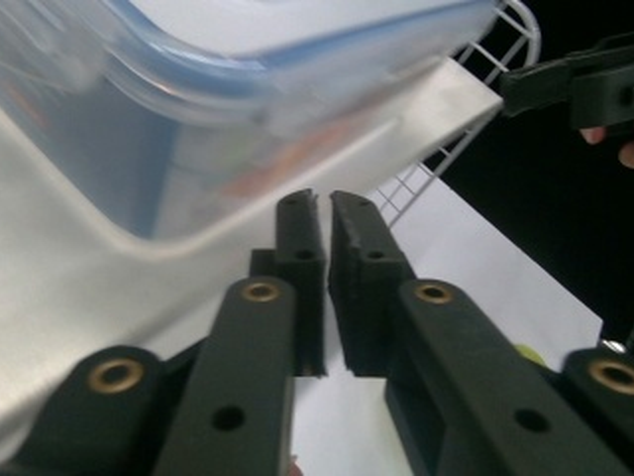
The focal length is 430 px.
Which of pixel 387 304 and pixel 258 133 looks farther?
pixel 258 133

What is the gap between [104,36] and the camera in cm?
7.5

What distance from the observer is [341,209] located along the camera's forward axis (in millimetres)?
107

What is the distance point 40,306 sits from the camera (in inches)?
3.99

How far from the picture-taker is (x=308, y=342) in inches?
3.32

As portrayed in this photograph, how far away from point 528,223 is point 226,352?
3.092ft

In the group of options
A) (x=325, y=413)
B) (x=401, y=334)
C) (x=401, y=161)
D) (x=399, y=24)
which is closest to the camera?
(x=401, y=334)

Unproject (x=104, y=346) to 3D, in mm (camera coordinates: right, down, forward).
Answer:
(-52, 27, 103)

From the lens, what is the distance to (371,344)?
0.089 meters

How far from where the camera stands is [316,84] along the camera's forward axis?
105mm

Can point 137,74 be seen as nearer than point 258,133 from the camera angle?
Yes

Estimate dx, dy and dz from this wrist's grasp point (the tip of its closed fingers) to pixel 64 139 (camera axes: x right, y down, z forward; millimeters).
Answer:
(-65, -21, 2)

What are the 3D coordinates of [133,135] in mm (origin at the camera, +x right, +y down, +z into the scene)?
(-39, -22, 90)

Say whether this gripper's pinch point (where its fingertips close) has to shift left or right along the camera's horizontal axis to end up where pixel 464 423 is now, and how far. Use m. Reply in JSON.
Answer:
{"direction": "right", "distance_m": 0.020}

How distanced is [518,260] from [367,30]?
1.797 feet

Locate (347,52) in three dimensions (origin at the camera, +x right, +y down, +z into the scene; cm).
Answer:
(0.7, -4.5, 10.5)

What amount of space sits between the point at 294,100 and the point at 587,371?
0.079 m

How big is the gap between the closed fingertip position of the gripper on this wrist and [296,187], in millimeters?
60

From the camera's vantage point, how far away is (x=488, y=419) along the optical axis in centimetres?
5.2

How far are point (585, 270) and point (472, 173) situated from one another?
0.943 feet

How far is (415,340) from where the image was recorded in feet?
0.229

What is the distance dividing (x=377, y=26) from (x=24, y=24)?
0.085 metres

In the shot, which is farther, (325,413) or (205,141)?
(325,413)

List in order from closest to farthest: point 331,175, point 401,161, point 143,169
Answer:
point 143,169, point 331,175, point 401,161

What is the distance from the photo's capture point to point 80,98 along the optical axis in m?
0.092

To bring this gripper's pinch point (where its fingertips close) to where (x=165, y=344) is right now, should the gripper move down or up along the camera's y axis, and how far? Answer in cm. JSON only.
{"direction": "down", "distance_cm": 3.3}

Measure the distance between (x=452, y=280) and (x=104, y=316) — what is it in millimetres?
450
